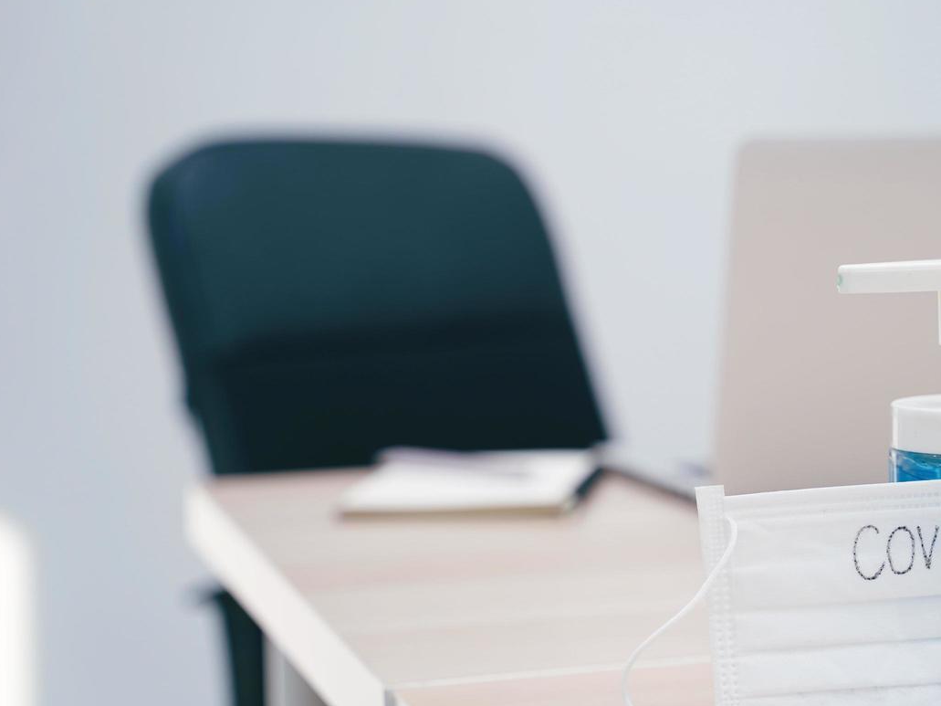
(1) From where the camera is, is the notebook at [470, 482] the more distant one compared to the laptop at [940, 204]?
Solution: Yes
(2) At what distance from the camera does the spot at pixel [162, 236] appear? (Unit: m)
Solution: Approximately 1.73 meters
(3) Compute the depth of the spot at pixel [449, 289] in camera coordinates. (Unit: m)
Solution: Approximately 1.91 meters
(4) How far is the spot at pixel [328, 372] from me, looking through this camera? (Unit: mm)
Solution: Approximately 1809 millimeters
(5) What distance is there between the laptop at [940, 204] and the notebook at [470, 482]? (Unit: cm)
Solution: Approximately 51 centimeters
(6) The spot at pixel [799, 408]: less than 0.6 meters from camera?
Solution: No
